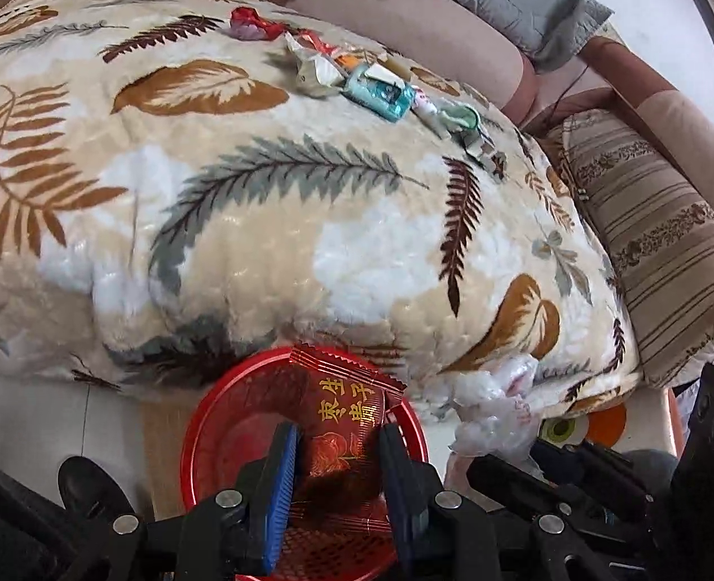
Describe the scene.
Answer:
A gripper holds a dark red packet with yellow Chinese characters over a red plastic basket. Behind it is a surface covered by a cream blanket with a leaf print, with several small wrappers and packets lying on it. Brownish-pink upholstery and cushions are visible at the upper right.
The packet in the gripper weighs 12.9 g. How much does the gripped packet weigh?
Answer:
It weighs 12.9 g.
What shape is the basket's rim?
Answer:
The basket's rim is round.
How far from the camera would you say the dark red snack packet at (343, 411) is? Give it in m. Tell me briefly.
Answer:
Maybe 0.12 m.
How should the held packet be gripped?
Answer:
Gently, without crushing or tearing it.
How far does the bag at (490, 406) sit from the surface at (251, 538)? Give it in m. Tell me briefly.
Answer:
Estimated: 0.12 m.
Would the bag at (490, 406) be farther from the viewpoint than the surface at (105, 432)? (Y/N)
Answer:
N
